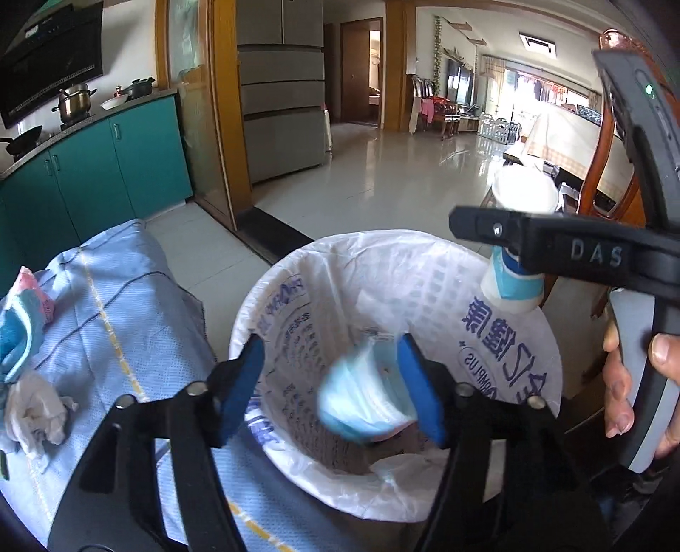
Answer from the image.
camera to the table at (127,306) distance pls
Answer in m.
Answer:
0.185 m
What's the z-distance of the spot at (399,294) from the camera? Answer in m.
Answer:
0.324 m
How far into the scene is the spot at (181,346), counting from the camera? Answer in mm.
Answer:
163 mm
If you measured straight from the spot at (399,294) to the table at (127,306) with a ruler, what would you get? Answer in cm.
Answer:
30.7 cm
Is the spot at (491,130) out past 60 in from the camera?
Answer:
Yep
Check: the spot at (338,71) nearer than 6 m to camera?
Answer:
Yep
